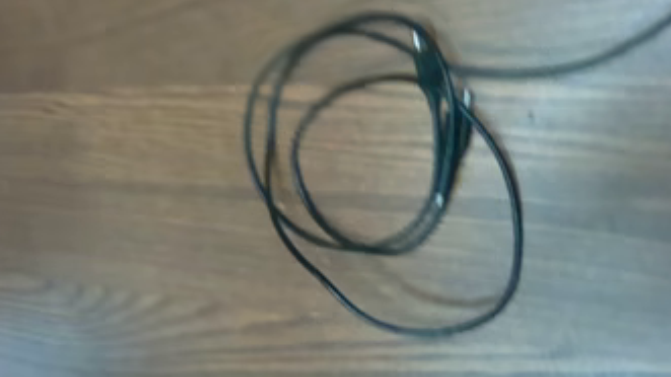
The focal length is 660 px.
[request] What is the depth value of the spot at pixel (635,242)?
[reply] 367 mm
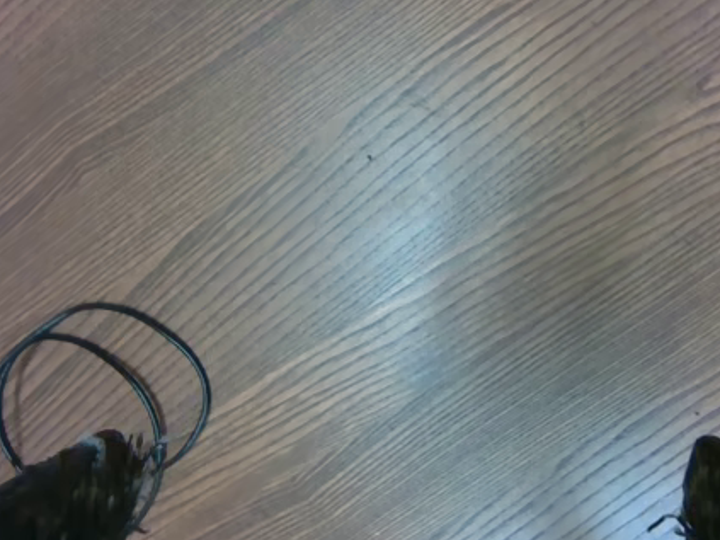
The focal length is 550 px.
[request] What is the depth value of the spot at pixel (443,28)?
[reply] 374 mm
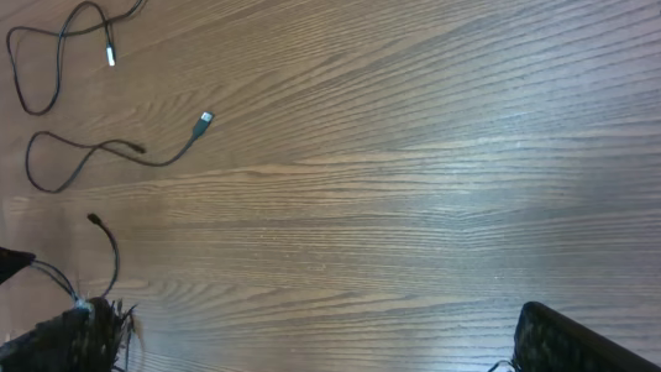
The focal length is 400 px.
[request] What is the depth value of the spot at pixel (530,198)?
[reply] 389 mm
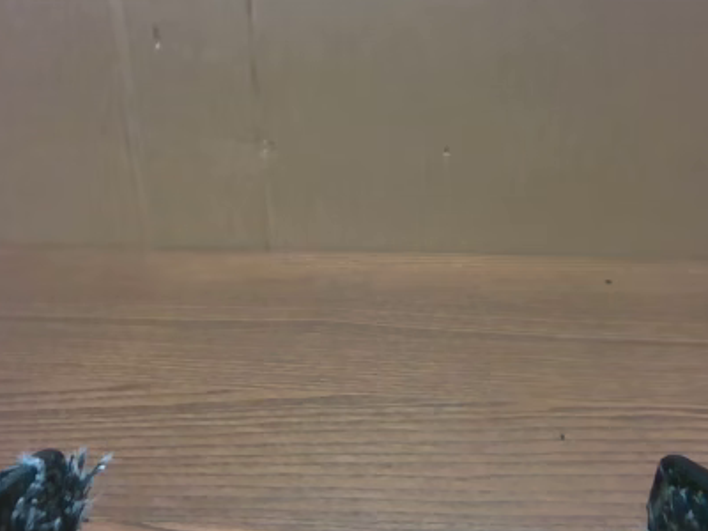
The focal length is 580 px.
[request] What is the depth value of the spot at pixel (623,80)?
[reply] 539 mm
